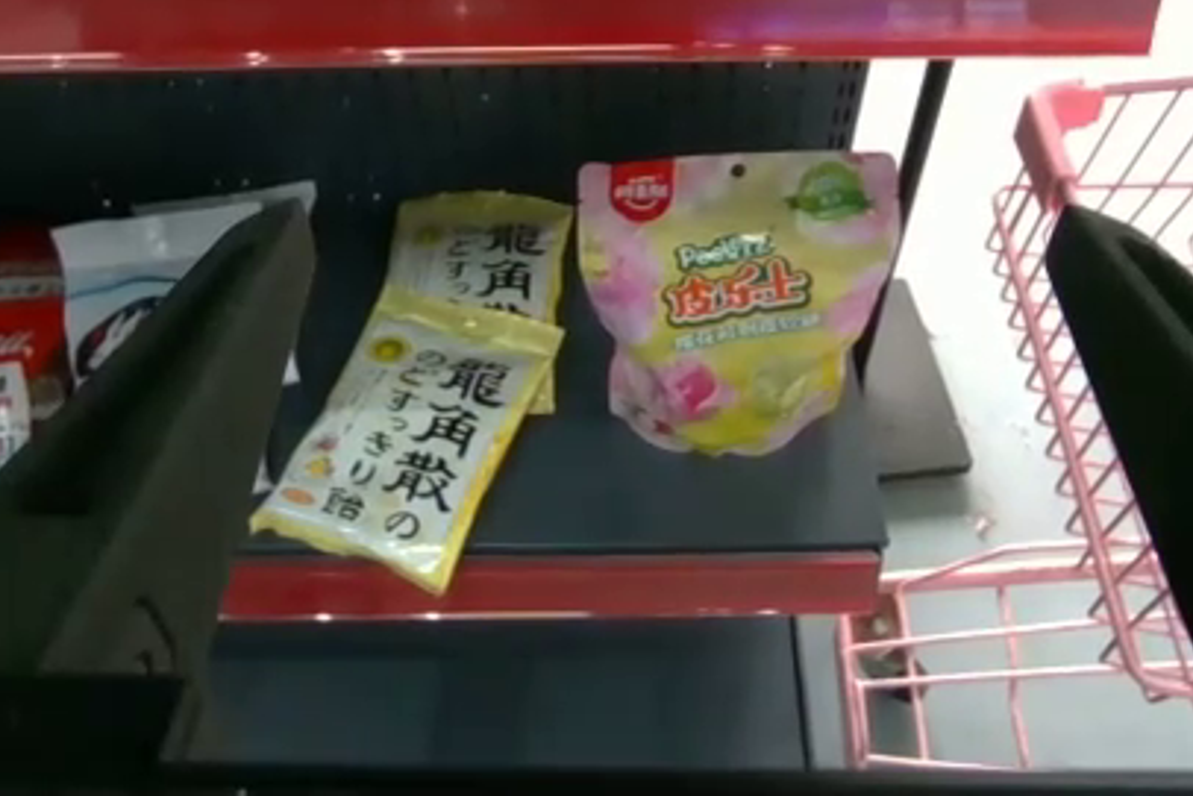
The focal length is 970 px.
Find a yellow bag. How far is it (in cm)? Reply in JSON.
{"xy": [436, 400], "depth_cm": 61.4}
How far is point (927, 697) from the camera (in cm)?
94.7
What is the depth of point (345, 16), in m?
0.262
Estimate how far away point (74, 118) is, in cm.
69.6
